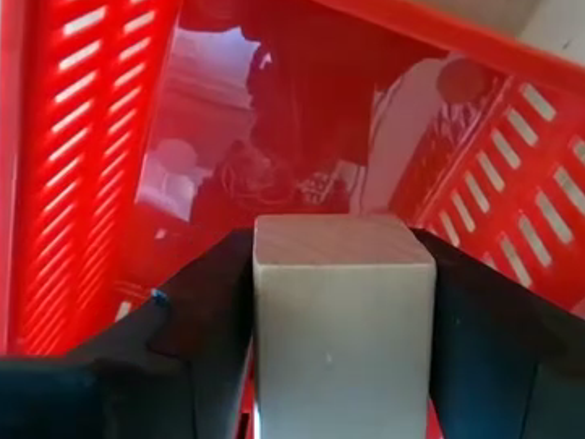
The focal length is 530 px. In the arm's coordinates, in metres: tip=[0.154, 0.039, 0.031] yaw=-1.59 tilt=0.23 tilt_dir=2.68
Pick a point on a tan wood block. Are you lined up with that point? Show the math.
Tan wood block: at (344, 315)
Spot straight below the gripper: (335, 256)
Gap right in the image ~ 0.001 m
Gap up in the image ~ 0.009 m (measured parallel to the ground, though from here the point appears below the landing spot)
Image right, in the arm's axes = (cos(yaw), sin(yaw)) = (cos(-1.59), sin(-1.59)) = (-0.019, -1.000)
Image up, in the arm's axes = (-sin(yaw), cos(yaw)) = (1.000, -0.019)
Move = gap right * image right + gap up * image up = 0.001 * (-0.019, -1.000) + 0.009 * (1.000, -0.019) = (0.009, -0.001) m
Target = tip + move = (0.154, 0.039) + (0.009, -0.001) = (0.163, 0.038) m
Length of the move = sqrt(0.009**2 + (-0.001)**2) = 0.009 m
Lined up (within 0.02 m)? 0.009 < 0.02, so yes
